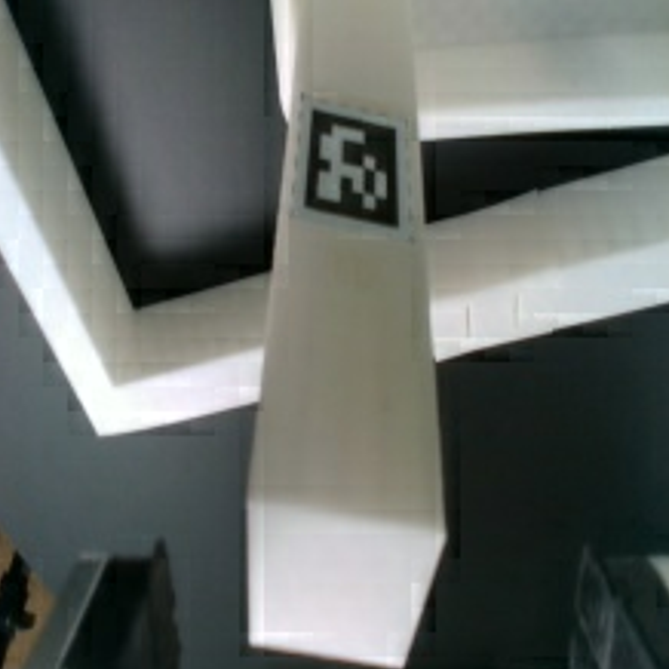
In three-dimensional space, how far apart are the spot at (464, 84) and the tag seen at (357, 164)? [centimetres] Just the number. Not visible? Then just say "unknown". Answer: 7.8
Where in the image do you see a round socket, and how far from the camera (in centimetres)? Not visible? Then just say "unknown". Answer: unknown
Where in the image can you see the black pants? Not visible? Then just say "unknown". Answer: unknown
